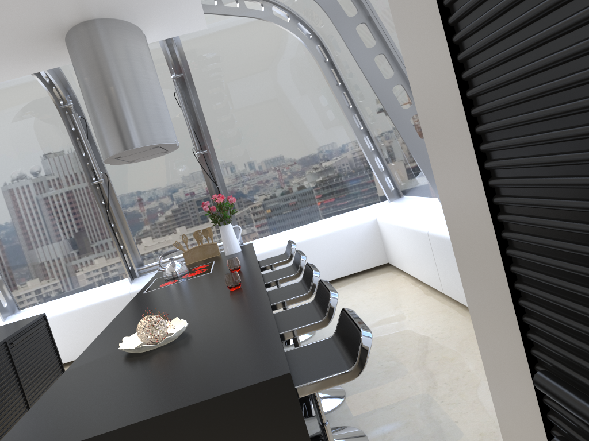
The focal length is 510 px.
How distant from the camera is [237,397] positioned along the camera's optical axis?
1.58 metres

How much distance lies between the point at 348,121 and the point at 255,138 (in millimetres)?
1134

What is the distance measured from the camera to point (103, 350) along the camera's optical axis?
257 centimetres

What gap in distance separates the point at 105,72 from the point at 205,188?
2.66m

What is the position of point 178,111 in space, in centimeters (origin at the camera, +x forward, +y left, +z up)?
(589, 134, 126)

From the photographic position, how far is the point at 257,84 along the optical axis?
19.5 ft

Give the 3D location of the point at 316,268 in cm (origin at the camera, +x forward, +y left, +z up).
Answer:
(314, -13, -30)

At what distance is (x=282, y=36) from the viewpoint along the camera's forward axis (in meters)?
5.75

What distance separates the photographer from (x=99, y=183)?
597 cm

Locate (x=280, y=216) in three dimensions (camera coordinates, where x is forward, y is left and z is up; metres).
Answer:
(6.55, 0.17, 0.06)

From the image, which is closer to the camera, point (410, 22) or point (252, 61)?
point (410, 22)

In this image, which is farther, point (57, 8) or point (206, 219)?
point (206, 219)

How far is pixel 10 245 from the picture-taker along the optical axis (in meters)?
6.04

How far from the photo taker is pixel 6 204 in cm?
588

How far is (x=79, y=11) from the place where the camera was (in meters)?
3.48

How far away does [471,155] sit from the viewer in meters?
0.92

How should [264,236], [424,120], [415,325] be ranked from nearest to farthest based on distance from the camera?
[424,120]
[415,325]
[264,236]

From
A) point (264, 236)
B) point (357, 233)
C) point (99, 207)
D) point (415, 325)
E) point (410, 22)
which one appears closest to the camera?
point (410, 22)

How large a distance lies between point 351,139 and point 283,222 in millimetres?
1359

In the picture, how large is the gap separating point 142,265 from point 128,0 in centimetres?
363

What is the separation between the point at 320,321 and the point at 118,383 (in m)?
0.93

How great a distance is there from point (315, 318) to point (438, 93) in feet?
5.48

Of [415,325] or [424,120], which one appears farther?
[415,325]
